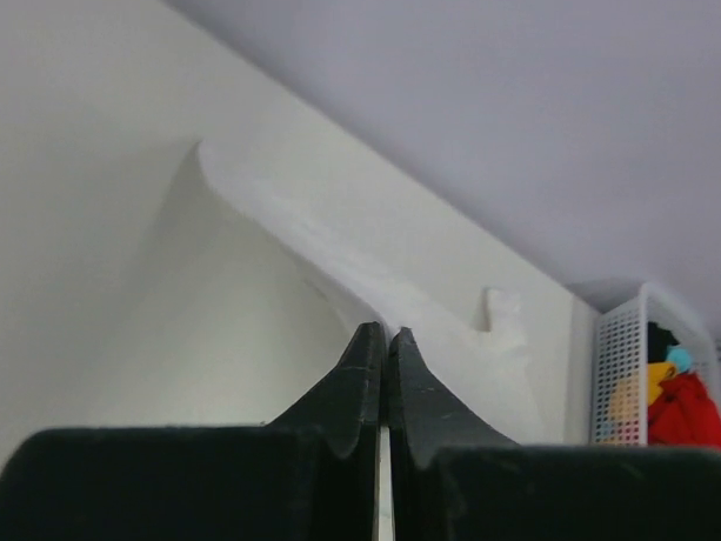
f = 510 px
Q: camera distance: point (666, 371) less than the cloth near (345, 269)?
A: nope
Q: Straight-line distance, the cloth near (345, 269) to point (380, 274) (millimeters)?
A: roughly 51 millimeters
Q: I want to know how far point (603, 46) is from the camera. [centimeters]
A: roughly 46.4 centimeters
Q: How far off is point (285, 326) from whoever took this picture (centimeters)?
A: roughly 51.6 centimeters
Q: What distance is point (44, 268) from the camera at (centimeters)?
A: roughly 40.8 centimeters
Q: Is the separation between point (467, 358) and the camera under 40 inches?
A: yep
